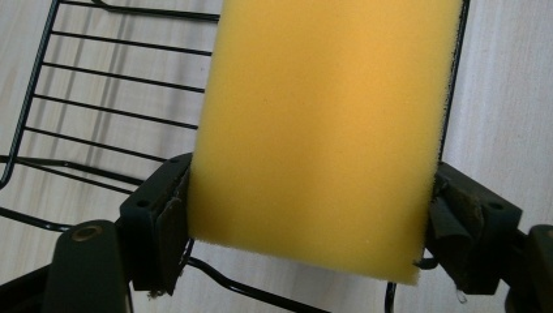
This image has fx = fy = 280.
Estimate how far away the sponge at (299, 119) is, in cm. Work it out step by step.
True span ≈ 6.6 cm
Endpoints: (205, 104), (438, 142)
Span in the image = √((438 - 205)² + (142 - 104)²) = 236 px
Depth = focal length · true span / span in the image = 280 · 6.6 / 236 = 7.8 cm
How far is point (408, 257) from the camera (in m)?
0.075
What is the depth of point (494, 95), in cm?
14.1
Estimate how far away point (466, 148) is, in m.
0.141
